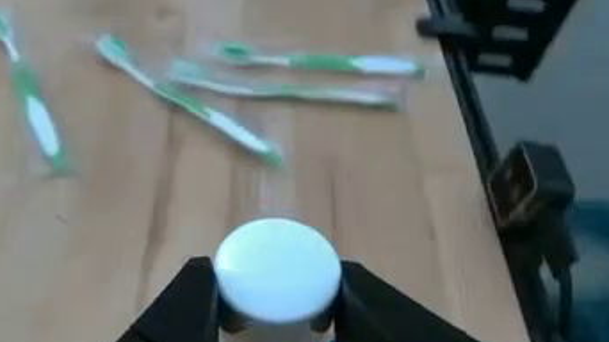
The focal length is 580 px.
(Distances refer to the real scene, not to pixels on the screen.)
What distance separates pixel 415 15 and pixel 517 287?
0.307 metres

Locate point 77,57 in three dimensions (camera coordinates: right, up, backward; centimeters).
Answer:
(-18.6, 9.3, -45.4)

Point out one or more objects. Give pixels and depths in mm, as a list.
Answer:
- white cap (276, 284): 99 mm

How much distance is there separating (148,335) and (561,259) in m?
0.346

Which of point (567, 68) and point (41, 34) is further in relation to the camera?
point (567, 68)

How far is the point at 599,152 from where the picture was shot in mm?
1827

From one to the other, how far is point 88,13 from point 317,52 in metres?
0.207

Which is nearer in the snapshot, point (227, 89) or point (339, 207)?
point (339, 207)

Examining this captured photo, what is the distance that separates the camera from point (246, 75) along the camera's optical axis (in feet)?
1.559

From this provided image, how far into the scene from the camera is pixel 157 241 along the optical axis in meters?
0.351

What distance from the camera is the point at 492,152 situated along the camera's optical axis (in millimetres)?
464

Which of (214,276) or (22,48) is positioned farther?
(22,48)

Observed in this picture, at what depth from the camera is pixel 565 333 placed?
366 mm

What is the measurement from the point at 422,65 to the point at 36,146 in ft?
1.090

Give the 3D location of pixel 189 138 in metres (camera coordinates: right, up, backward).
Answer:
(-0.085, 0.024, -0.417)

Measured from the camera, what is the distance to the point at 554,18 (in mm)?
782

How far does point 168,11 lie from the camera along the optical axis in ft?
1.703

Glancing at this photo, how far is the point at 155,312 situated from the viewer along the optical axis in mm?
80
